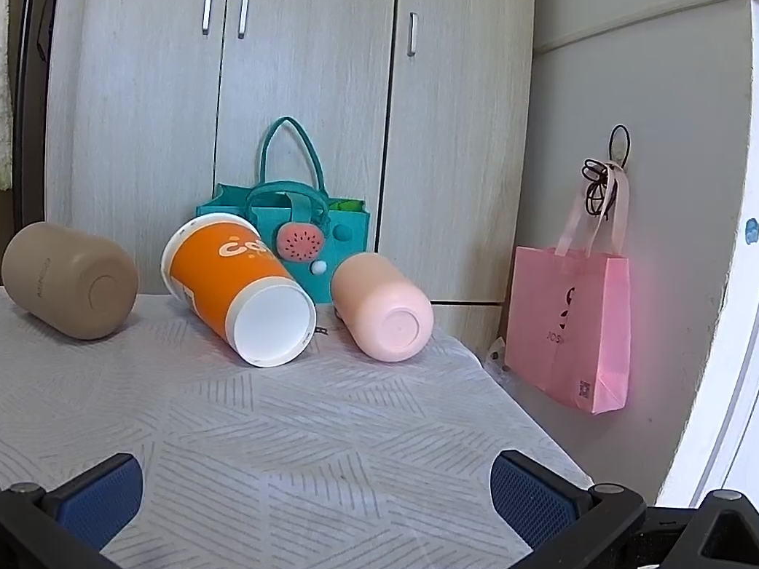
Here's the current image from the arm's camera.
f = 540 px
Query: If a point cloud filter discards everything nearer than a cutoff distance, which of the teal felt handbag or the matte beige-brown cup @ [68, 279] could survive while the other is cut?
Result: the teal felt handbag
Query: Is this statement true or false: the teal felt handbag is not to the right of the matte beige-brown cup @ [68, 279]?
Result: false
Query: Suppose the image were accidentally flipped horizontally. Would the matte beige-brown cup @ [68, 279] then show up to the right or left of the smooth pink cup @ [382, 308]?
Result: right
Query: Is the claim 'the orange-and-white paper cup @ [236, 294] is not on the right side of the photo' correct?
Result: yes
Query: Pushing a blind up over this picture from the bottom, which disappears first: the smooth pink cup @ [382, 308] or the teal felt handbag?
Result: the smooth pink cup
